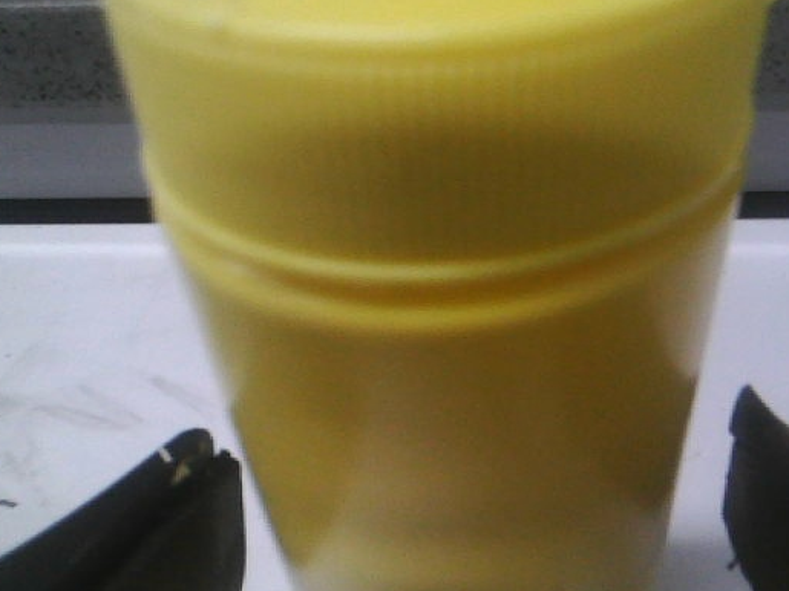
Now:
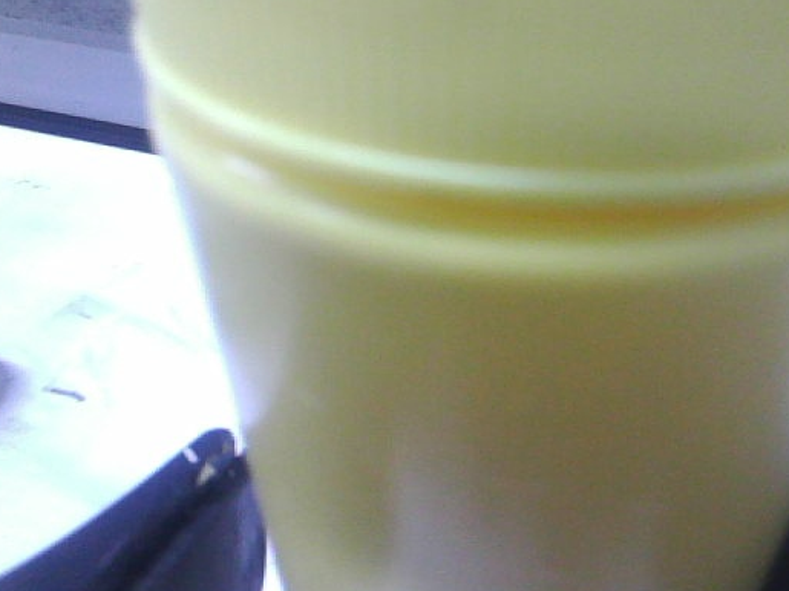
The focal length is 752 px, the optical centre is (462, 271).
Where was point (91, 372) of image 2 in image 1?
[15, 474]
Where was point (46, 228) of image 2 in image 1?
out of view
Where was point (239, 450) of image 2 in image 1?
on the gripper
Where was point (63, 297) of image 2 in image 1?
out of view
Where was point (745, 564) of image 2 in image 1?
on the gripper
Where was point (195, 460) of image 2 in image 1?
on the gripper
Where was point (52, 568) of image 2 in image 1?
on the gripper
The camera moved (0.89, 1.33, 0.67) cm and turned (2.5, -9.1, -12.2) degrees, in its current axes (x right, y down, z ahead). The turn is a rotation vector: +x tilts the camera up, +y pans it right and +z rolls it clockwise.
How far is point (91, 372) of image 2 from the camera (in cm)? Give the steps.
Same point in image 1: (15, 474)
Lens distortion: small
Without the rotation = (15, 474) rotated by (-2.5, 9.1, 12.2) degrees = (127, 411)
Parallax in y = 411 − 372 = 39 px
Pixels from centre = 411 − 271 = 140 px
Depth = (focal length × move down − pixels from centre × move ahead) ÷ parallax = (752 × 1.33 − 140 × 0.67) ÷ 39 = (1000.16 − 93.8) ÷ 39 = 906.36 ÷ 39 = 23.2 cm
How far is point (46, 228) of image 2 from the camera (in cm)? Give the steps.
Same point in image 1: out of view, so can't triangulate
Depth by eye ≈ 29.6 cm
